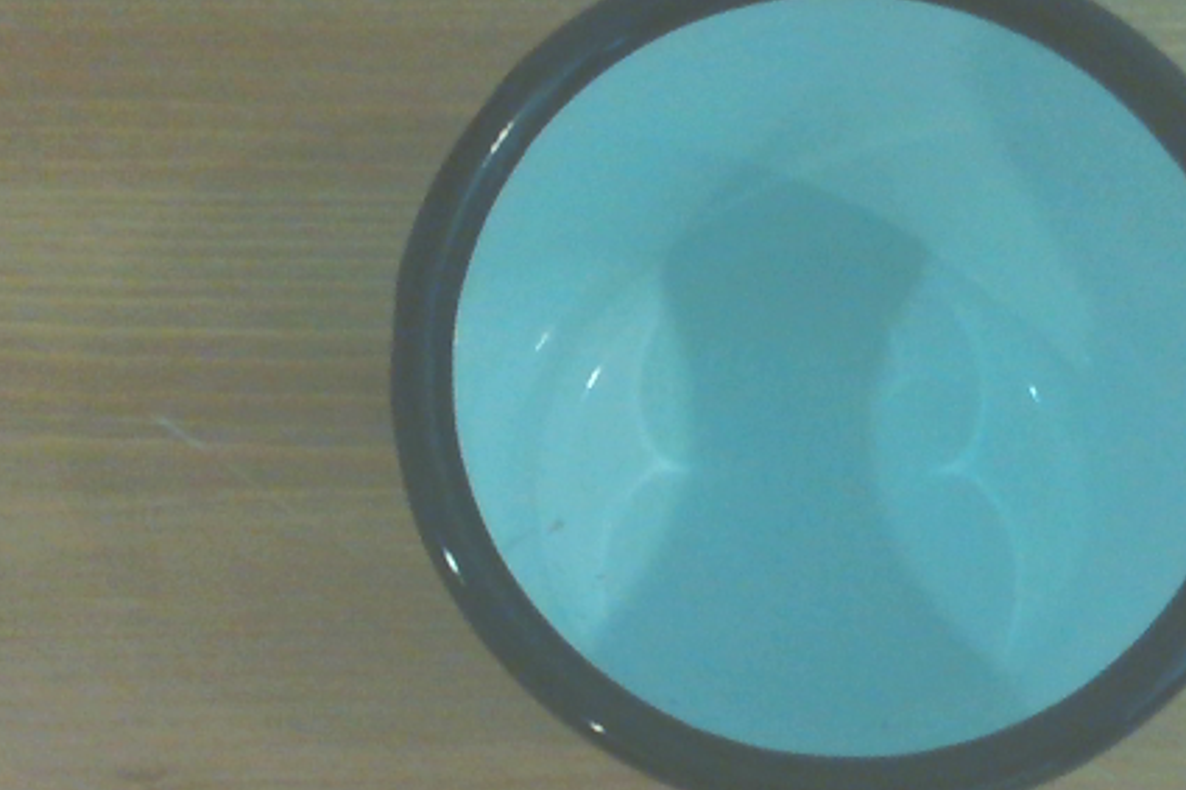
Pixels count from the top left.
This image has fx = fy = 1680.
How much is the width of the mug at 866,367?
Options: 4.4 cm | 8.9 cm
8.9 cm
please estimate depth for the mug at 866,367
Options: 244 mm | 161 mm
244 mm
